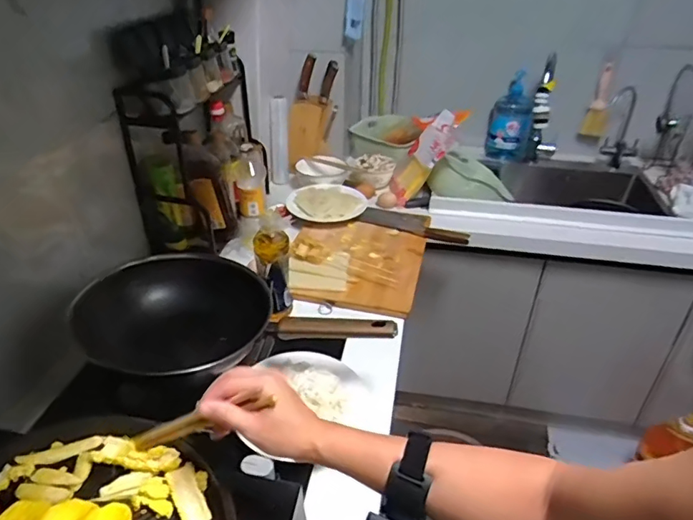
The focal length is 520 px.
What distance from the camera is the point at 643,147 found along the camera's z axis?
159.4 centimetres

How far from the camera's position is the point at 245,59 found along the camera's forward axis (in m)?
1.304

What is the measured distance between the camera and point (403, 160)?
1.505m

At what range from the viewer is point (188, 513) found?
0.526 meters

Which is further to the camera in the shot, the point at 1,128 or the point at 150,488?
the point at 1,128

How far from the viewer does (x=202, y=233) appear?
1197 mm

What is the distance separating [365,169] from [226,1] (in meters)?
0.549

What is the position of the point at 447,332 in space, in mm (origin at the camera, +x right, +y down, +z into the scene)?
(301, 219, 1566)

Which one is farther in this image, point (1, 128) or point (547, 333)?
point (547, 333)

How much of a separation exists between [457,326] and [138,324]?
98.3 cm

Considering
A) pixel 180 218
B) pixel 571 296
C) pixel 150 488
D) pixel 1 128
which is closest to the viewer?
pixel 150 488

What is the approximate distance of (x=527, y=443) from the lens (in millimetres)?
1843

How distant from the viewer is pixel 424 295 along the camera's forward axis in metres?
1.490

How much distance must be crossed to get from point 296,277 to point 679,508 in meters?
0.849

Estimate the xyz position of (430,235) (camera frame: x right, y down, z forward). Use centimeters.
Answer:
(20.0, -5.9, 124.7)

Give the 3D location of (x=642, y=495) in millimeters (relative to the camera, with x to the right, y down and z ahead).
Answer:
(171, 136, 306)

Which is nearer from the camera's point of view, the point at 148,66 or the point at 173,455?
the point at 173,455

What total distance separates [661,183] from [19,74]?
157.1cm

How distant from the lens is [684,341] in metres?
1.397

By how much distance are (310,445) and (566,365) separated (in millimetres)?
1276

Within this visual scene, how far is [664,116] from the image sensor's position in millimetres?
1451

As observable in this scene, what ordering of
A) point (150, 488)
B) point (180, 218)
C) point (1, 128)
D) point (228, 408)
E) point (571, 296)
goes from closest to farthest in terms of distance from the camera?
point (228, 408), point (150, 488), point (1, 128), point (180, 218), point (571, 296)

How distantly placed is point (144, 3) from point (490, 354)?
1.308 meters
